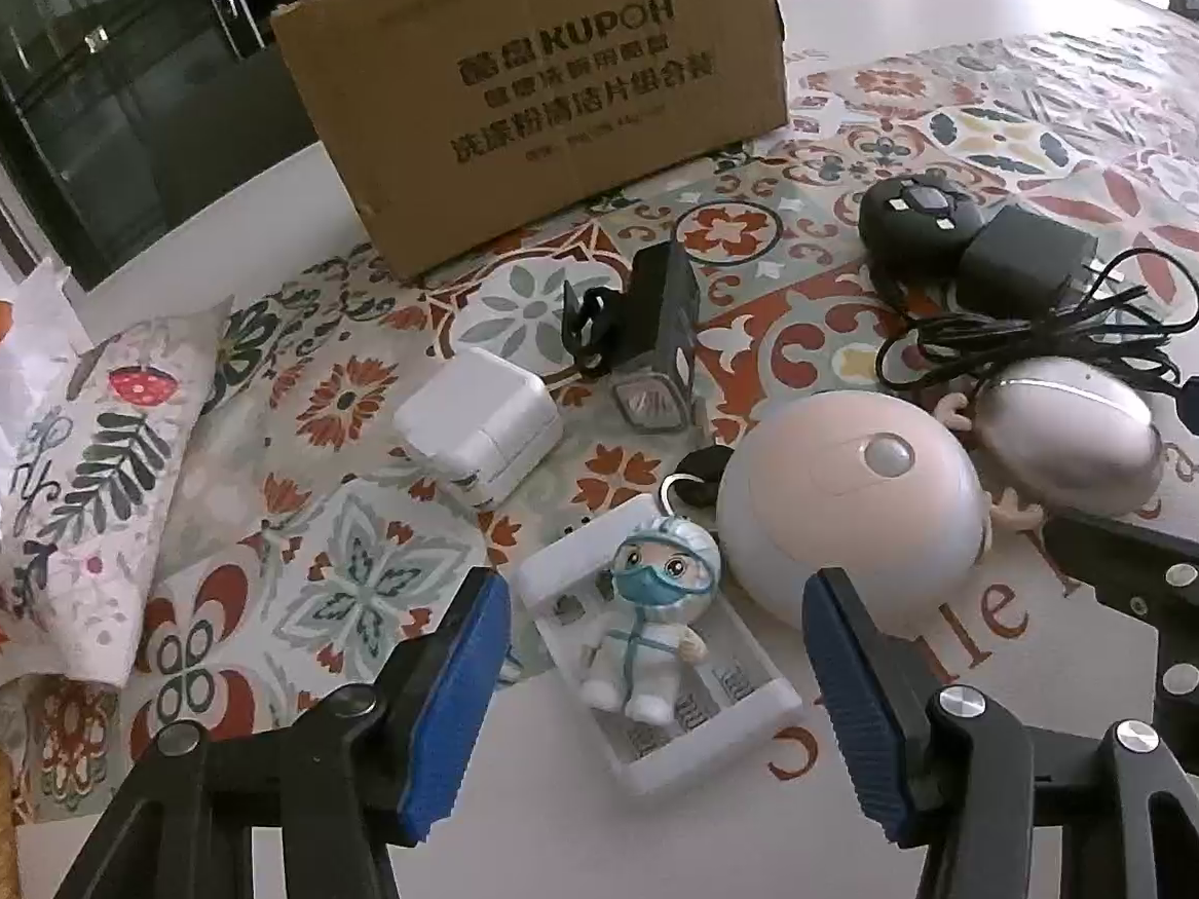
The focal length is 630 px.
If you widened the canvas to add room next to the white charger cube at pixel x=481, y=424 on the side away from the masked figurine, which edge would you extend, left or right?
left
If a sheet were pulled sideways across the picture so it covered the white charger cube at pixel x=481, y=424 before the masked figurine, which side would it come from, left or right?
left
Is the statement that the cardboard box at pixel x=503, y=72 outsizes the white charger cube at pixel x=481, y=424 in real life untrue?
no
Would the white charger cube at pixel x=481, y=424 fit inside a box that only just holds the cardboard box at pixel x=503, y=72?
yes
